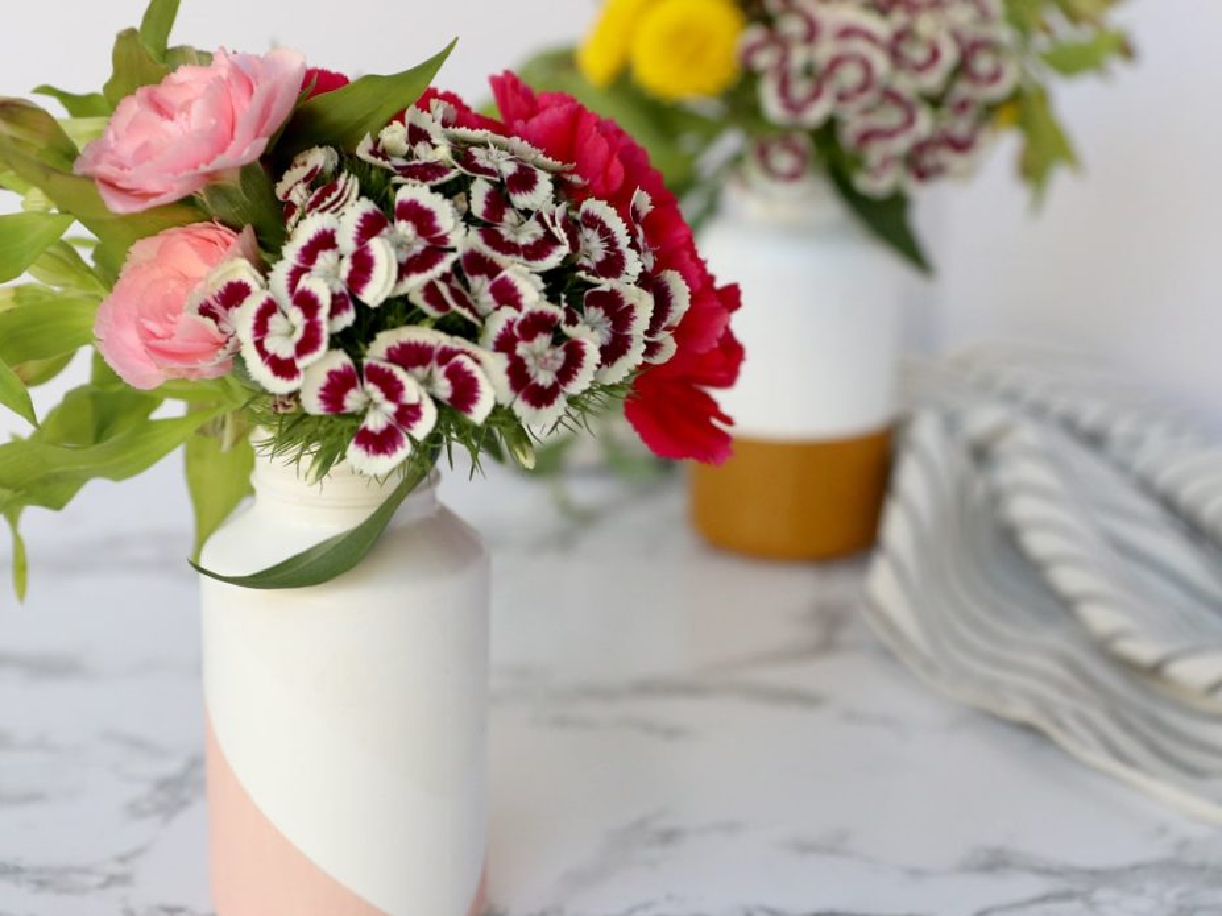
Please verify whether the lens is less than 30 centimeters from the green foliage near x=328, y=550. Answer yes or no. No.
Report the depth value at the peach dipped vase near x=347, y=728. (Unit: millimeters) Around 602 millimeters.
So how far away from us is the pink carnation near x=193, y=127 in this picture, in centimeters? Around 53.5 centimeters.
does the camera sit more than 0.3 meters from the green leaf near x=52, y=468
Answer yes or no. Yes.
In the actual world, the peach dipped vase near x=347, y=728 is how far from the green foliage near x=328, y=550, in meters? Around 0.049 meters.
